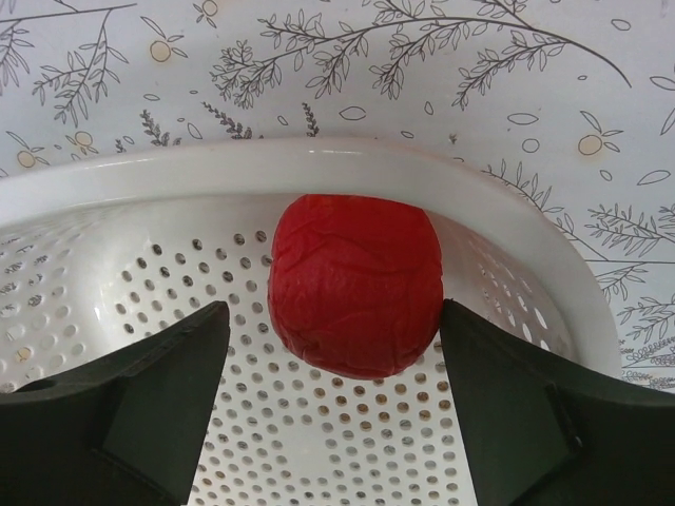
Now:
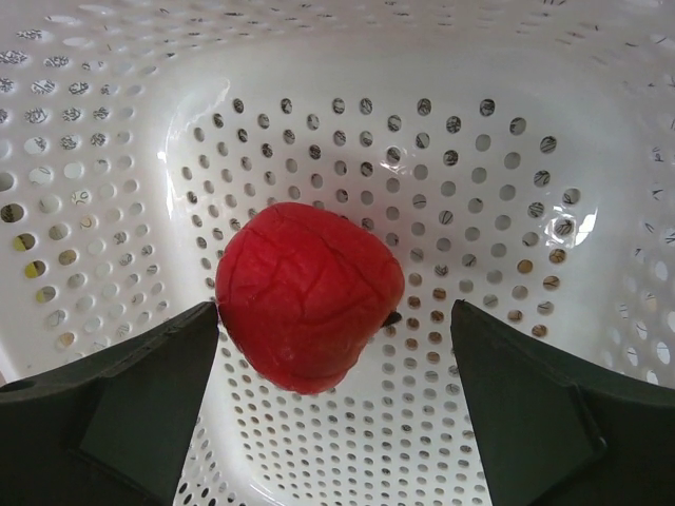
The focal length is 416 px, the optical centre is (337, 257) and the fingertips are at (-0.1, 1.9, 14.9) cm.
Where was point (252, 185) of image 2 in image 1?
[179, 309]
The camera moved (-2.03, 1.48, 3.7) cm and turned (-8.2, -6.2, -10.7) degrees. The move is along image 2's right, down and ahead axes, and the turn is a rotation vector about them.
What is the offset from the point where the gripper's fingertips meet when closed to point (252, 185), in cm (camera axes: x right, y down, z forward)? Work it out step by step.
Same point in image 1: (179, 309)
Lens distortion: small
Without the rotation = (179, 309) rotated by (8.2, 6.2, 10.7) degrees = (228, 224)
Shift in y = 224 - 185 = 39 px
Pixels from centre = 224 - 257 = -33 px
Depth = (focal length * move down - pixels from centre * move ahead) / shift = (416 * 1.48 - (-33) * 3.7) / 39 = (615.68 - (-122.1)) / 39 = 737.78 / 39 = 18.9 cm
Right of the camera = (x - centre x) * depth / focal length = (252 - 337) * 18.9 / 416 = -3.9 cm
Down from the camera = (y - centre y) * depth / focal length = (185 - 257) * 18.9 / 416 = -3.3 cm
From the fingertips = (right, down, depth) - fingertips = (-3.9, -3.3, 18.9) - (-0.1, 1.9, 14.9) = (-3.8, -5.2, 4.0) cm
Between the fingers? no
